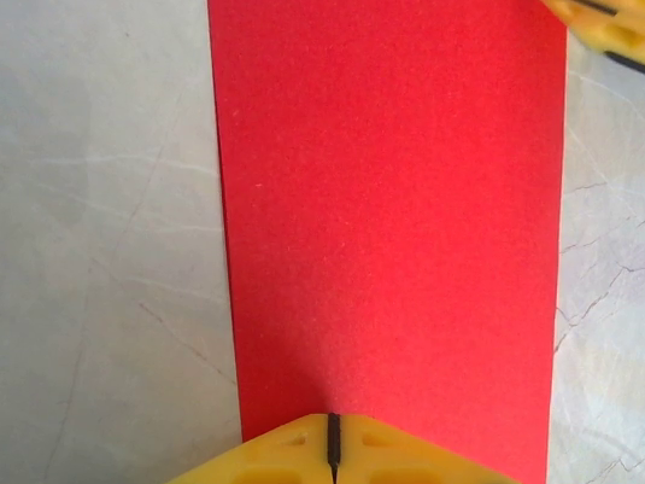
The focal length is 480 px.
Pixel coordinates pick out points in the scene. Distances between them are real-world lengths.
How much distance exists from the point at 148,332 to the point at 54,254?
1.7 centimetres

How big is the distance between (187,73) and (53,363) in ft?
0.145

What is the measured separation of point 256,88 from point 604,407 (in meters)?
0.174

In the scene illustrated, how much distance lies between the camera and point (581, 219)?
0.460 ft

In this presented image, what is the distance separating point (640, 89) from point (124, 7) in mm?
155

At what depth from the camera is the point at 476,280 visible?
11.4cm

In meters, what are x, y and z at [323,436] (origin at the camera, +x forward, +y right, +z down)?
(0.078, 0.000, 0.033)

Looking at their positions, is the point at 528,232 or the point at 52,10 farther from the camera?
the point at 528,232

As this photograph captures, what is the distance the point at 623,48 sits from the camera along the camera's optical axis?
118 mm

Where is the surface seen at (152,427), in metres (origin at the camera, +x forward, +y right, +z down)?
(0.072, -0.026, 0.029)

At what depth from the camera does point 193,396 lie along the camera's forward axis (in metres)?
0.075

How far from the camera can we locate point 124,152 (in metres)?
0.065

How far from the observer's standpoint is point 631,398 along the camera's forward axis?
0.186 meters

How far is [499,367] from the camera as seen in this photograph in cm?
12.2

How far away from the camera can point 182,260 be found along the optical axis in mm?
72

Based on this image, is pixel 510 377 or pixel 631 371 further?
pixel 631 371

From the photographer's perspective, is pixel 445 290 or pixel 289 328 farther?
pixel 445 290

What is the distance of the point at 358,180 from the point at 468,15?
0.145ft

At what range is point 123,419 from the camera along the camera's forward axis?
0.228ft

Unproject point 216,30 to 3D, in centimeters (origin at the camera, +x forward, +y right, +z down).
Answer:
(7.0, -1.5, -3.0)

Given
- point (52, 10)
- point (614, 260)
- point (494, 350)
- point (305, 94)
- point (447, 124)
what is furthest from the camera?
point (614, 260)

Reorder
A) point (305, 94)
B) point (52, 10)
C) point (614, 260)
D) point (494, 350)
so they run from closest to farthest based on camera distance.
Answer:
point (52, 10) → point (305, 94) → point (494, 350) → point (614, 260)

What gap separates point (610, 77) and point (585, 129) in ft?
0.062
